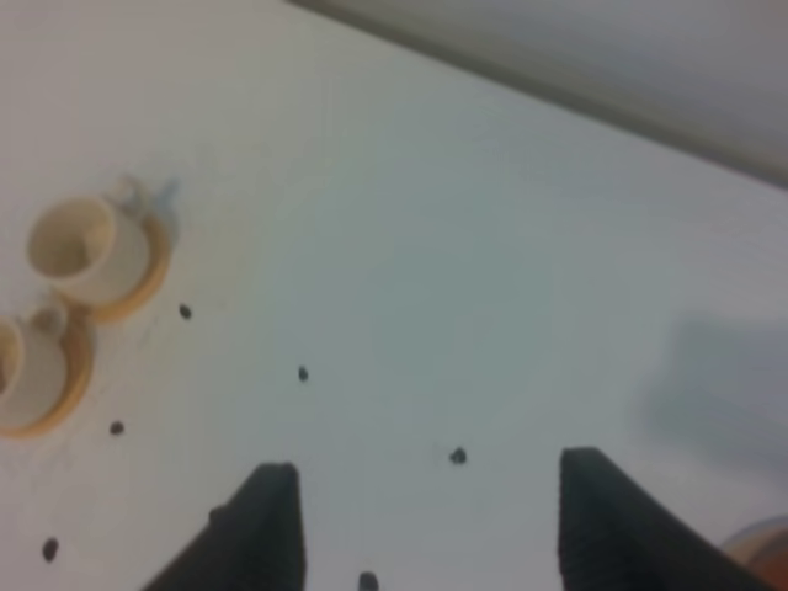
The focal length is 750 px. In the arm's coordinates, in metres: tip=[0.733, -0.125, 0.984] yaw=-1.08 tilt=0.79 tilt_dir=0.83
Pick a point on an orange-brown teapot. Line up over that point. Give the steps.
Orange-brown teapot: at (766, 544)
Spot straight below the gripper: (552, 535)
Gap right in the image ≈ 0.090 m
Gap up in the image ≈ -0.004 m
Image right, in the arm's axes = (cos(yaw), sin(yaw)) = (cos(-1.08), sin(-1.08)) = (0.471, -0.882)
Image up, in the arm's axes = (-sin(yaw), cos(yaw)) = (0.882, 0.471)
Move = gap right × image right + gap up × image up = 0.090 × (0.471, -0.882) + (-0.004) × (0.882, 0.471) = (0.039, -0.081) m
Target = tip + move = (0.733, -0.125) + (0.039, -0.081) = (0.772, -0.206) m
Length of the move = √(0.039² + (-0.081)²) = 0.090 m
Lined up before moving (within 0.02 m)? 0.090 ≥ 0.02, so no
